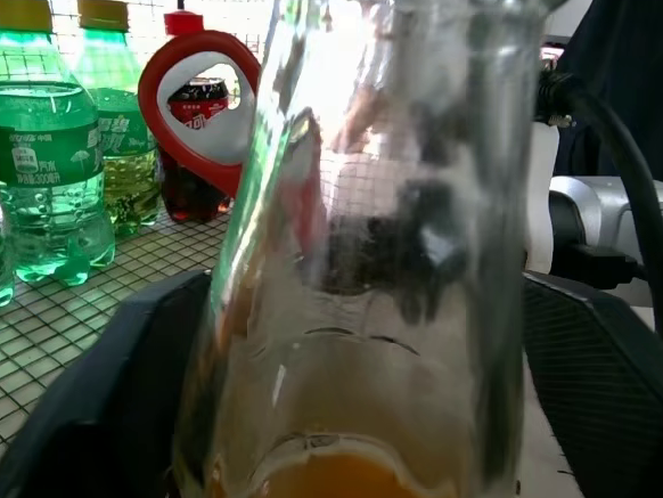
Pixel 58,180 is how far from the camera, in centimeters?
Its depth is about 24.4 cm.
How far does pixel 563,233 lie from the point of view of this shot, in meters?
The depth is 0.178 m.
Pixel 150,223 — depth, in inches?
14.0 in from the camera.
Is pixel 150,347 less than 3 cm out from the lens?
No
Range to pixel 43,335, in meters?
The depth is 0.235 m.
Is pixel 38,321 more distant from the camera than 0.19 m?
Yes
